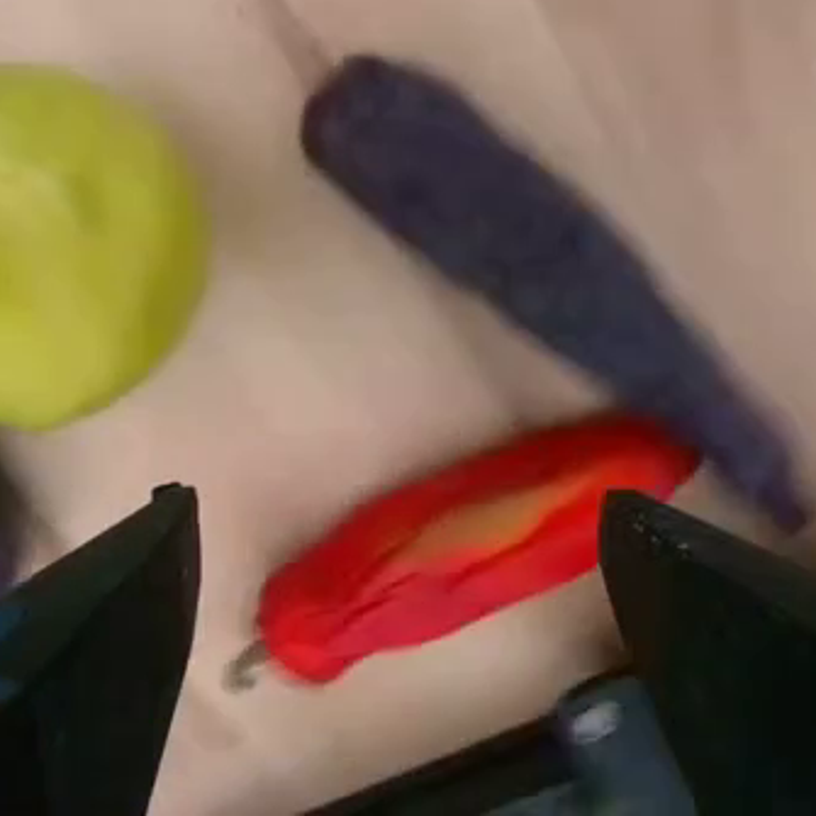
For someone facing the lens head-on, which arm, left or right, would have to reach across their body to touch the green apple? left
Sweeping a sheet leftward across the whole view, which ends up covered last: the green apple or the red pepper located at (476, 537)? the green apple
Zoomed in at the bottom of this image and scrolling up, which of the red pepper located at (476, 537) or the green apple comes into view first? the red pepper
